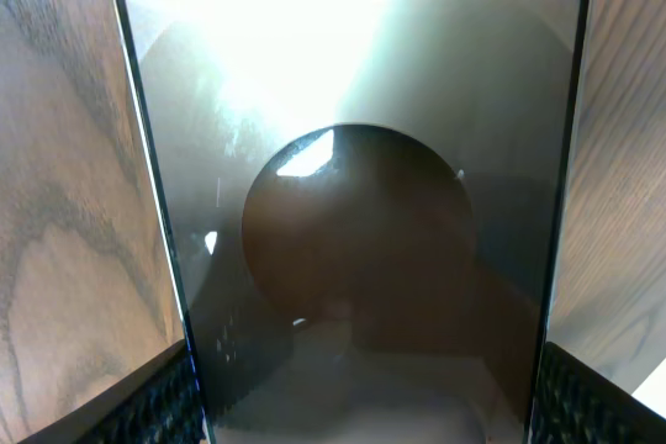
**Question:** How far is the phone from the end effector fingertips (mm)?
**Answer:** 57 mm.

